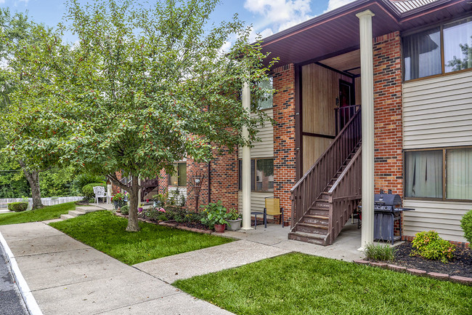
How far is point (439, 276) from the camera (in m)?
4.82
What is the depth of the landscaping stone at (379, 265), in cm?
546.1
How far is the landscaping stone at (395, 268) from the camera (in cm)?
526.0
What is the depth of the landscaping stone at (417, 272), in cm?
503.1
